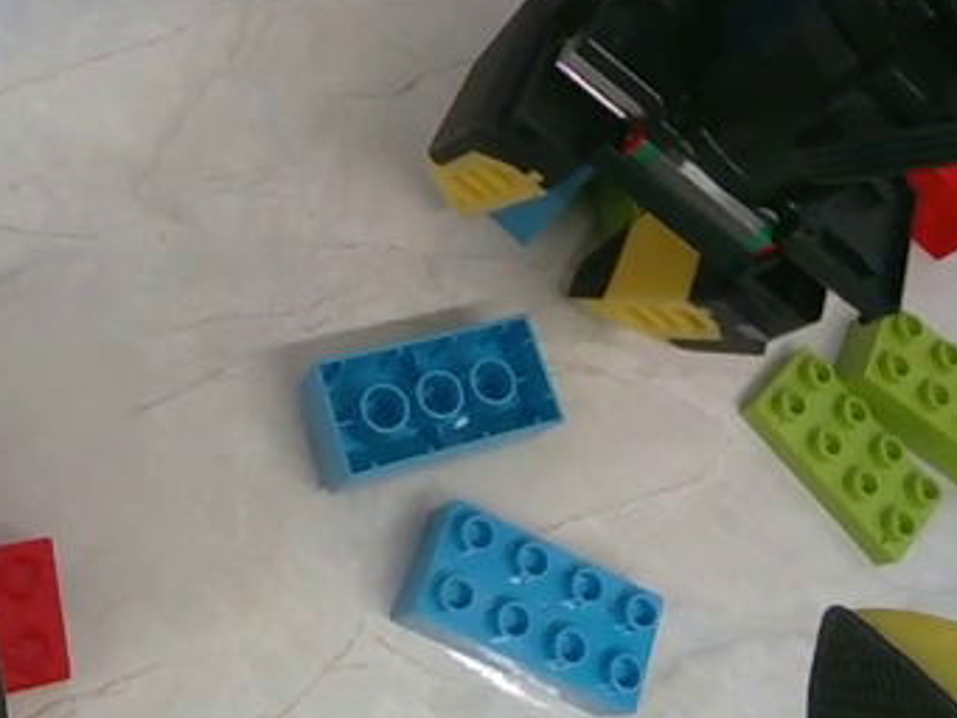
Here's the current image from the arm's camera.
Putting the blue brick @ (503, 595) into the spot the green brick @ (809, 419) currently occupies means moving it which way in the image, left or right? Right
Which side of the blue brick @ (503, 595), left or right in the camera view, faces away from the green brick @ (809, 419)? Left
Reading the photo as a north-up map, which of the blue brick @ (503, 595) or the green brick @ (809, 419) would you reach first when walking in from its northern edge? The green brick
